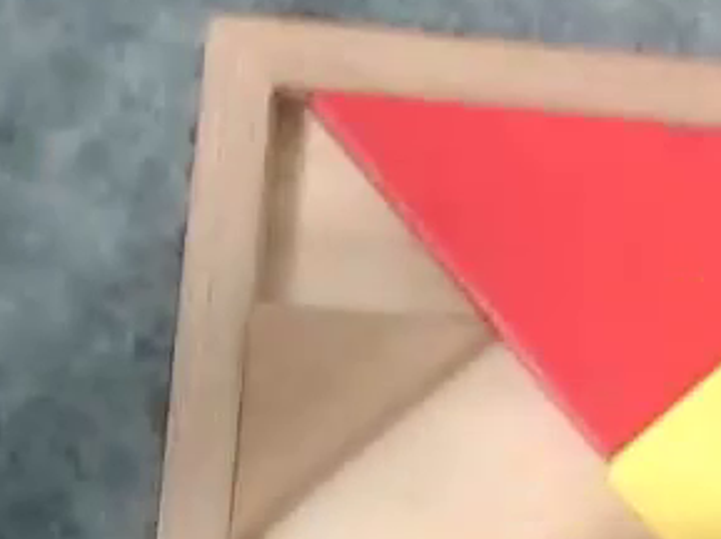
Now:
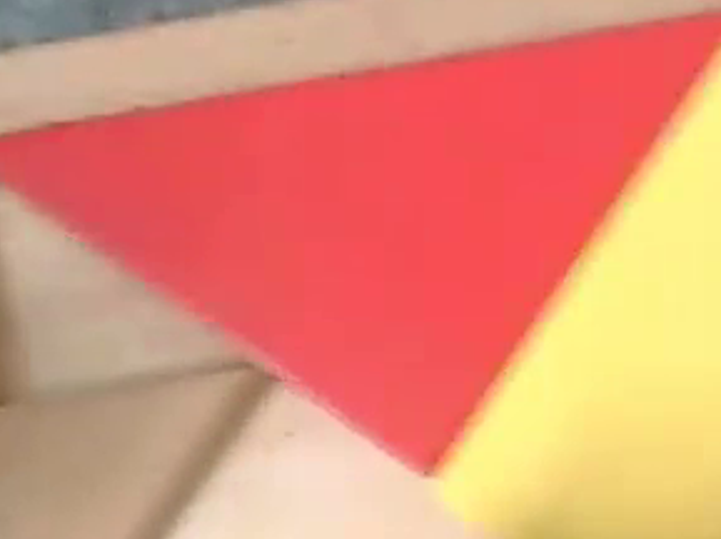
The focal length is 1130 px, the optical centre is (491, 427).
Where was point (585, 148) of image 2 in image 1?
out of view
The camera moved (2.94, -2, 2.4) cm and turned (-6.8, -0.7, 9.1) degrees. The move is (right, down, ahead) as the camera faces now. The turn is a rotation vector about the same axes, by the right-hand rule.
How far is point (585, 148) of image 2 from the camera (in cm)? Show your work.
Same point in image 1: out of view, so can't triangulate
Depth ≈ 13.7 cm
